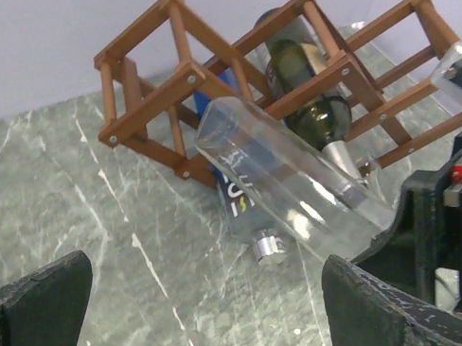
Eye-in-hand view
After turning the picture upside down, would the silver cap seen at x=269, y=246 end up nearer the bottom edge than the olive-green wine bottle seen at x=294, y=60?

No.

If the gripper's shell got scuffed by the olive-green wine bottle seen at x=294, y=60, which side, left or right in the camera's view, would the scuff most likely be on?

Right.

